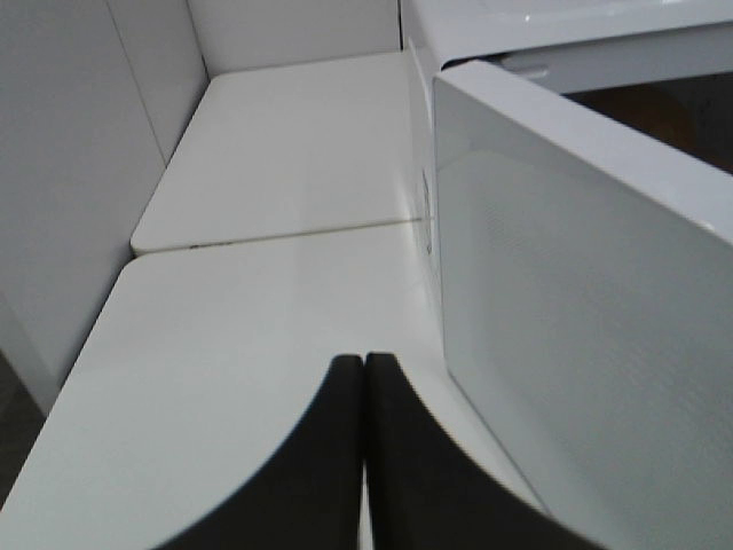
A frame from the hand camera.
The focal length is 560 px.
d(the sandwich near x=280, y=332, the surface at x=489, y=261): not visible
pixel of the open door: x=573, y=298
